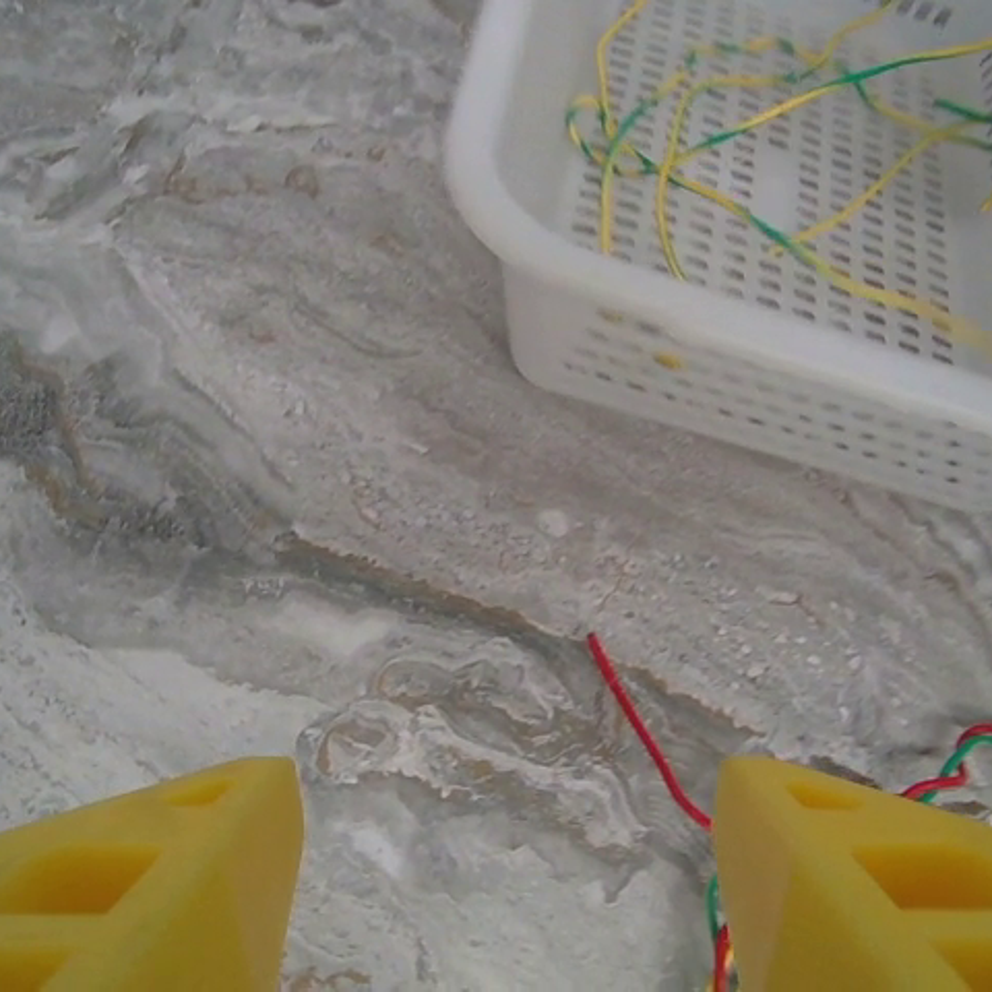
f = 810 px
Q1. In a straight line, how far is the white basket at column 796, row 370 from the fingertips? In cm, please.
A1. About 14.1 cm.

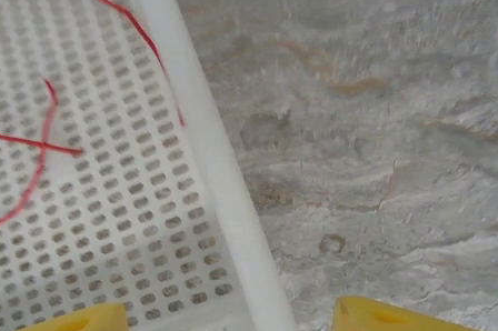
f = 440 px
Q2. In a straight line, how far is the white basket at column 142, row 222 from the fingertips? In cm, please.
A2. About 18.5 cm.

